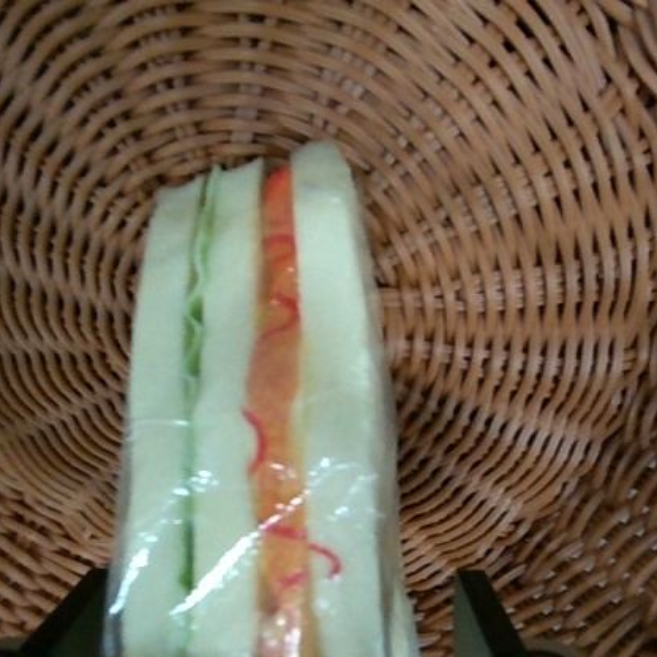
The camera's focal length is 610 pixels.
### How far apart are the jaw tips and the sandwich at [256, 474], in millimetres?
62

